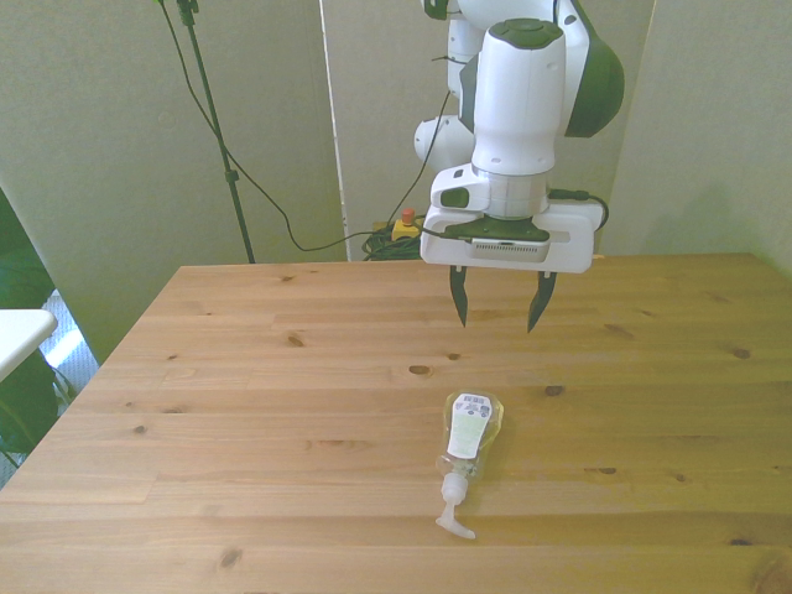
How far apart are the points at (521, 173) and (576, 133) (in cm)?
12.3
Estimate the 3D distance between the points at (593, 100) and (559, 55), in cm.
9.9
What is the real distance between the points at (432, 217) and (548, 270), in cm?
15.3
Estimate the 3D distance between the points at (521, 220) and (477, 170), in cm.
7.5
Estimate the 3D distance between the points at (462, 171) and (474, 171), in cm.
4.6
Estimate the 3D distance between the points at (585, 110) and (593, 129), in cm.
2.7
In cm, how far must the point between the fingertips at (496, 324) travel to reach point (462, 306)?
5.8
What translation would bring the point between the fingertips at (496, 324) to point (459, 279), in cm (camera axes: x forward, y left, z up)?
-4.2, 5.5, 5.9
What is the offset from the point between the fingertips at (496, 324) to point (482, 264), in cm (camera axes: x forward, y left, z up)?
-6.7, 3.1, 7.6
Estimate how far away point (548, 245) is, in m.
0.554
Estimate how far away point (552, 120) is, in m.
0.470
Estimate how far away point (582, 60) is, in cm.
52.3
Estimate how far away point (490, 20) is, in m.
0.668
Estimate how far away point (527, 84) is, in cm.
44.5
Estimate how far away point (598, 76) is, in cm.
51.7
